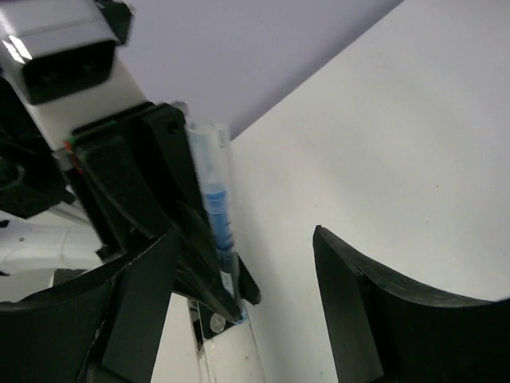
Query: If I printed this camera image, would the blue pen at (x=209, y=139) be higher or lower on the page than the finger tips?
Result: higher
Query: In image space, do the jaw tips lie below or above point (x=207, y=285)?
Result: above
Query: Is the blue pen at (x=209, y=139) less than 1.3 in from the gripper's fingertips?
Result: no
